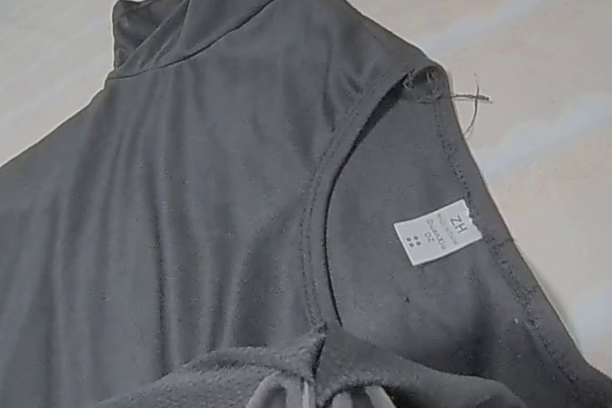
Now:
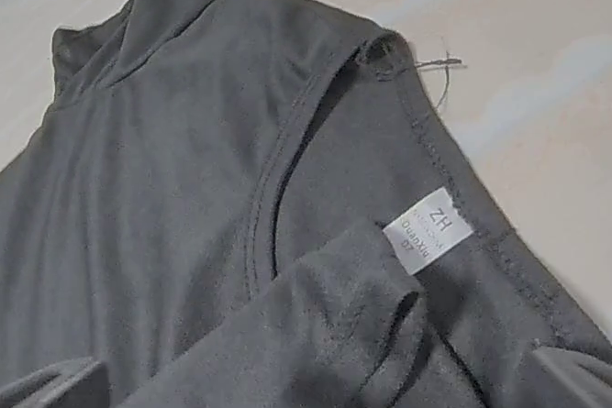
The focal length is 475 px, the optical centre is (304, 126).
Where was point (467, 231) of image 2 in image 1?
[477, 236]
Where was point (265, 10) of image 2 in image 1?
[326, 23]
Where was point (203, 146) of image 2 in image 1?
[265, 135]
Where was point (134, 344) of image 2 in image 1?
[201, 294]
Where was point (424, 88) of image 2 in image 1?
[456, 115]
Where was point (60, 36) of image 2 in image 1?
[120, 7]
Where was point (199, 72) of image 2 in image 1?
[262, 68]
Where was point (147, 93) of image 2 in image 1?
[210, 77]
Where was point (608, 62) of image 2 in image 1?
[603, 118]
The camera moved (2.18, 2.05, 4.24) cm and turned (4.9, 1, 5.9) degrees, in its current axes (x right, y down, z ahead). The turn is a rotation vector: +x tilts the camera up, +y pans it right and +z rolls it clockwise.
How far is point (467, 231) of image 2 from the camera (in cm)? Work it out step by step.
Same point in image 1: (477, 236)
Lens distortion: too large to triangulate
Depth ≈ 13.5 cm
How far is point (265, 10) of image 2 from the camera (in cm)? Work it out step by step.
Same point in image 1: (326, 23)
Lens distortion: small
With the camera's turn undone = (326, 23) rotated by (-4.9, -1, -5.9) degrees = (309, 64)
Shift in y = 64 − 10 = 54 px
Pixels from centre = 64 − 126 = -62 px
Depth = (focal length × move down − pixels from centre × move ahead) ÷ shift = (475 × 2.05 − (-62) × 4.24) ÷ 54 = (973.75 − (-262.88)) ÷ 54 = 1236.63 ÷ 54 = 22.9 cm
